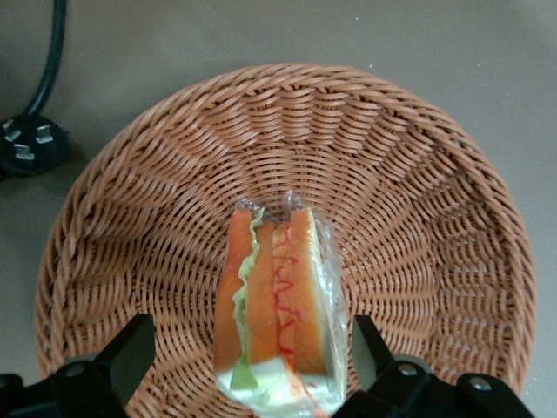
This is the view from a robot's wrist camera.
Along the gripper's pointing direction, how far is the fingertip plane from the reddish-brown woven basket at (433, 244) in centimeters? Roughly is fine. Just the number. 9
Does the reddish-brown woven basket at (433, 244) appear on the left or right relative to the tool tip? right
